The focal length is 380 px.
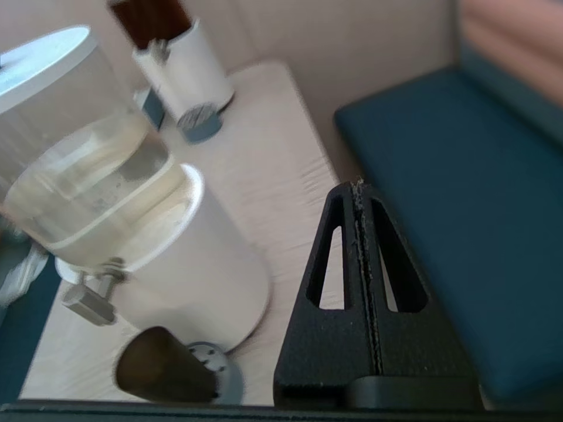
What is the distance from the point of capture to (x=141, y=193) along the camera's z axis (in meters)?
0.42

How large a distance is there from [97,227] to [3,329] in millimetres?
1255

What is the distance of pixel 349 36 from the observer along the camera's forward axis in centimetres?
134.3

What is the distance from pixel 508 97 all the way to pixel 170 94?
1053mm

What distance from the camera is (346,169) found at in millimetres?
1748

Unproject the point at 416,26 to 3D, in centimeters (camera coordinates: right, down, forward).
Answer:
(49.4, -67.7, 134.3)

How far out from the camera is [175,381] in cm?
43.8

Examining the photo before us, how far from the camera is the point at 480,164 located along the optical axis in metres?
1.04

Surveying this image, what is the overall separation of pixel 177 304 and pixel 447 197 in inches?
31.21

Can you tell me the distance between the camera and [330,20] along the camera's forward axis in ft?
4.26

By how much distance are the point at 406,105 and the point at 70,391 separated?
1.27 metres

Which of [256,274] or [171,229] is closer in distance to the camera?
[171,229]

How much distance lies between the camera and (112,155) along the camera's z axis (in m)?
0.39

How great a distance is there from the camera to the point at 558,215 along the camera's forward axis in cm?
84.2

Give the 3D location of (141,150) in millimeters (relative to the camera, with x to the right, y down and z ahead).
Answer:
(-146, -64, 416)

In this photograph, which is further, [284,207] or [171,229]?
[284,207]

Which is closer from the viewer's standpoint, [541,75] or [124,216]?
[124,216]
